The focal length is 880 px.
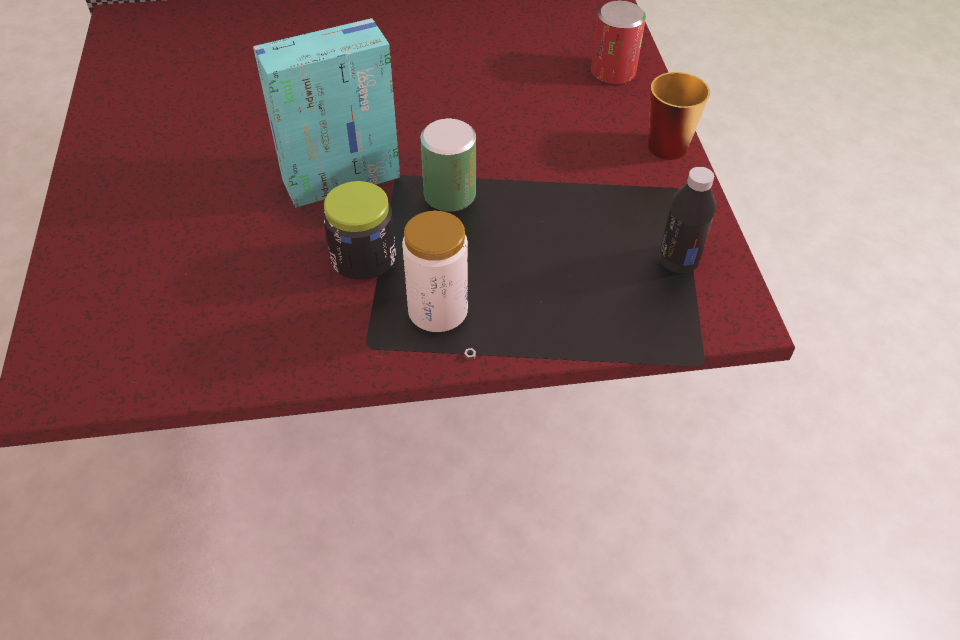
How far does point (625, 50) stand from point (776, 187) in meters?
1.262

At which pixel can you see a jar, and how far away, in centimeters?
(436, 270), 99.8 centimeters

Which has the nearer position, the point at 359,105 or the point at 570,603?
the point at 359,105

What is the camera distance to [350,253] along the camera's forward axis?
1.101 m

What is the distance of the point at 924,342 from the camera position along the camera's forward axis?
6.966 ft

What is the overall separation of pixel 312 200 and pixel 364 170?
85 mm

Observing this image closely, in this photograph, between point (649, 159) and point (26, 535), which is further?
point (26, 535)

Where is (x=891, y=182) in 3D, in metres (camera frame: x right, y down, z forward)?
(1.168, -0.390, 2.486)

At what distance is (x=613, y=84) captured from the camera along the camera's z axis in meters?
1.414

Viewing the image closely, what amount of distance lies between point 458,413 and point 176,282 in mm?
947

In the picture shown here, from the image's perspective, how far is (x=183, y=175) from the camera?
4.174 feet

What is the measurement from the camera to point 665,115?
123.6 cm

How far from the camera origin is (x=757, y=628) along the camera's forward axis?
168.0 centimetres

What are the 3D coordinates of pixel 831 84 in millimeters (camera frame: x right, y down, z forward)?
(1113, -746, 2775)

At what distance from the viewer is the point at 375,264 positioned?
3.688ft

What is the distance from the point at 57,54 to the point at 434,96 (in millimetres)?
2009

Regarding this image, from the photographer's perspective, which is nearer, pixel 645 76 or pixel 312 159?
pixel 312 159

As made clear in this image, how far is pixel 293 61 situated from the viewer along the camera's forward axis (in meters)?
1.074
